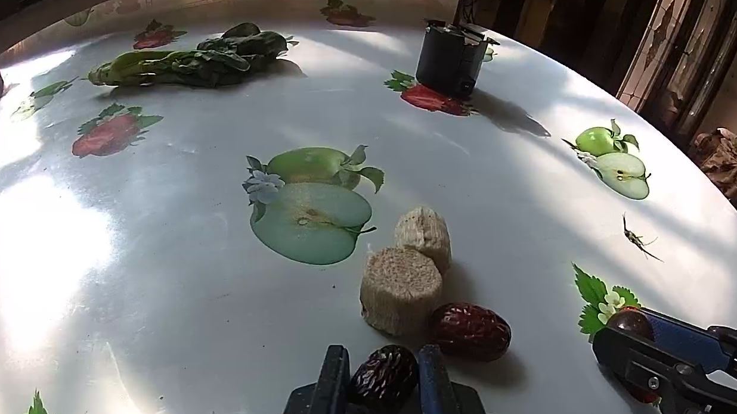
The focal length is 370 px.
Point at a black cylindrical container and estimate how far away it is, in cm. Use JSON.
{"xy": [449, 59], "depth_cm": 28.2}
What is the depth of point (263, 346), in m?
0.128
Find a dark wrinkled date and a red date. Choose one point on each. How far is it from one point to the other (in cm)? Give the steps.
Dark wrinkled date: at (383, 382), depth ≈ 11.3 cm
Red date: at (471, 330), depth ≈ 12.8 cm
Offset in the image plane ≈ 3.4 cm
Depth offset = 12.8 − 11.3 = 1.5 cm
Straight-line distance = √(offset in the image plane² + depth offset²) = √(3.4² + 1.5²) = 3.7 cm
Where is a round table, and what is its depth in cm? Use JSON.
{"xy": [148, 277], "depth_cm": 13.6}
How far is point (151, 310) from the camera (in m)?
0.127
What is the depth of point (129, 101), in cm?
23.1
